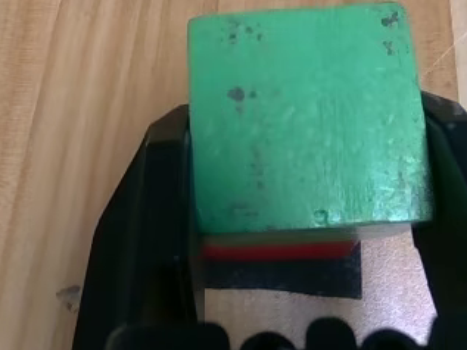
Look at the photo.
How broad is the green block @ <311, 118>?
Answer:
4.0 centimeters
